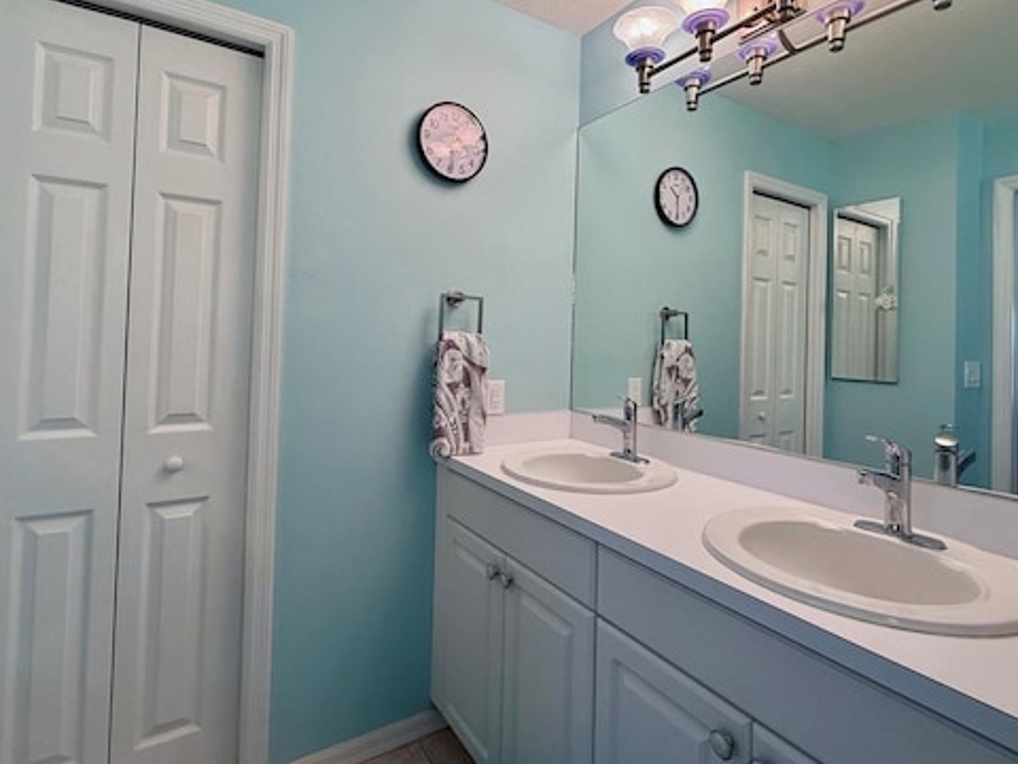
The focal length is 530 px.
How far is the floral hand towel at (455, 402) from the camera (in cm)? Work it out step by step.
Endpoints: (464, 331), (457, 456)
Real size ≈ 37.5 cm
Size in pixels = √((464 - 457)² + (456 - 331)²) = 125 px
Distance = focal length × real size / size in pixels = 530 × 37.5 / 125 = 159.0 cm
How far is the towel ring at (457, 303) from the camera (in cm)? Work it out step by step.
Endpoints: (441, 293), (441, 338)
Real size ≈ 14.1 cm
Size in pixels = 338 - 293 = 45 px
Distance = focal length × real size / size in pixels = 530 × 14.1 / 45 = 166.1 cm
